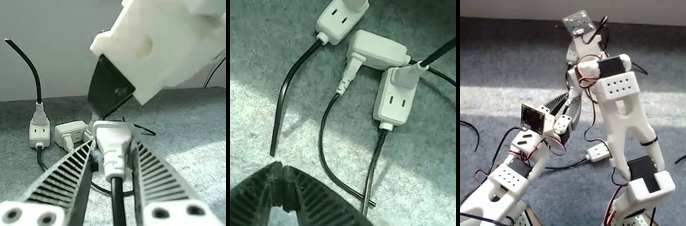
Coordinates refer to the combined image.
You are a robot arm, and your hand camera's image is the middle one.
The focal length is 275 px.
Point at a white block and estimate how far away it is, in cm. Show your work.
Location: (377, 49)
Edge pixels: (349, 42), (408, 63)
Apparent size = √((408 - 349)² + (63 - 42)²) = 63 px
Actual size ≈ 5.7 cm
Depth = focal length · actual size / apparent size = 275 · 5.7 / 63 = 24.9 cm
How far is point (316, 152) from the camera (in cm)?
25.4
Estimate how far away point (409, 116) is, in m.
0.27
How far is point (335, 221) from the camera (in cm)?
8.8
